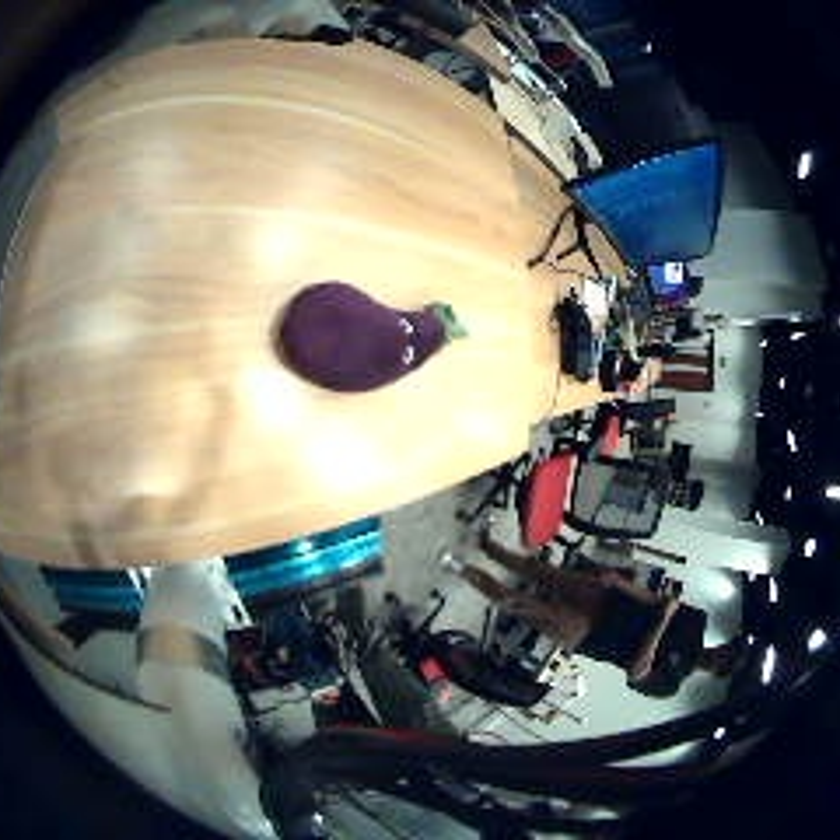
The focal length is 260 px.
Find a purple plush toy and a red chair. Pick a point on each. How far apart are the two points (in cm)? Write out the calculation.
Purple plush toy: at (355, 337), depth ≈ 19.1 cm
Red chair: at (547, 498), depth ≈ 112.7 cm
Offset across the image ≈ 87.5 cm
Depth offset = 112.7 - 19.1 = 93.6 cm
Distance = √(offset across the image² + depth offset²) = √(87.5² + 93.6²) = 128.1 cm
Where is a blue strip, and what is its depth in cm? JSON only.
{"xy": [313, 561], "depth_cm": 30.1}
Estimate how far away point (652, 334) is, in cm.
202.5
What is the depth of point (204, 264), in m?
0.17
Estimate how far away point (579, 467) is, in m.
1.29
